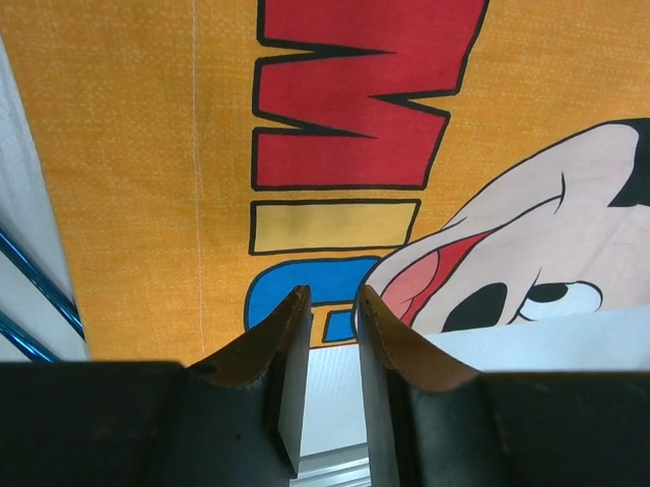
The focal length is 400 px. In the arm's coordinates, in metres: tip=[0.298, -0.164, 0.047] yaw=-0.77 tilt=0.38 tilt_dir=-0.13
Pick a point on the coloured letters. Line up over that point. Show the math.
Coloured letters: at (345, 142)
Going straight down, the gripper lands at: (310, 245)
Offset right in the picture ≈ 0.015 m
Offset up in the picture ≈ 0.046 m
Picture right, in the arm's axes = (cos(yaw), sin(yaw)) = (cos(-0.77), sin(-0.77)) = (0.718, -0.696)
Picture up, in the arm's axes = (-sin(yaw), cos(yaw)) = (0.696, 0.718)
Move = offset right × picture right + offset up × picture up = 0.015 × (0.718, -0.696) + 0.046 × (0.696, 0.718) = (0.043, 0.023) m
New position = tip + move = (0.298, -0.164) + (0.043, 0.023) = (0.341, -0.141) m
Distance to move = √(0.043² + 0.023²) = 0.049 m
Lined up to begin with (within 0.02 m)? 0.049 ≥ 0.02, so no
